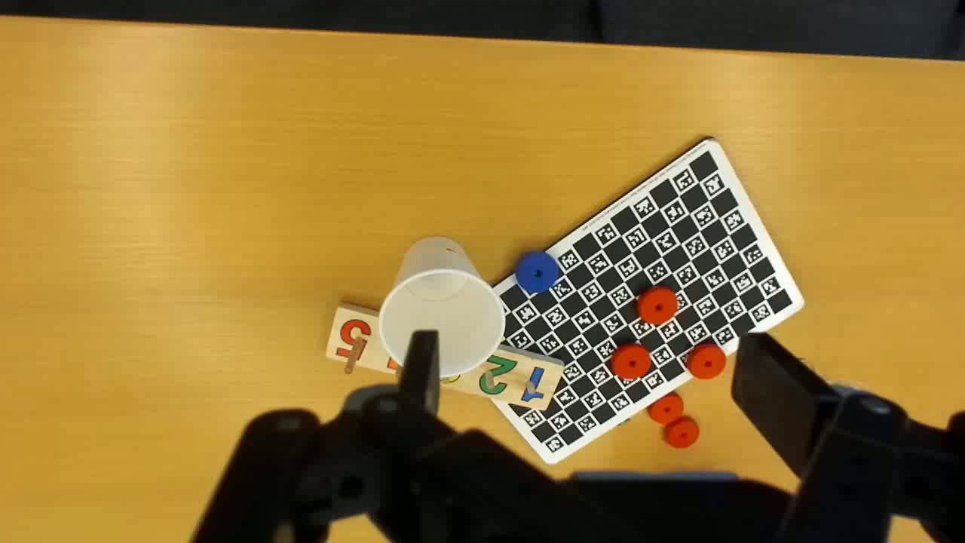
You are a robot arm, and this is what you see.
Which border of the image, right or left, is farther from the orange-red disc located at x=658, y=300?
(A) left
(B) right
A

When shrinking the frame from the left edge only, which survives the crop longest, the white cup or the orange-red disc?
(A) the orange-red disc
(B) the white cup
A

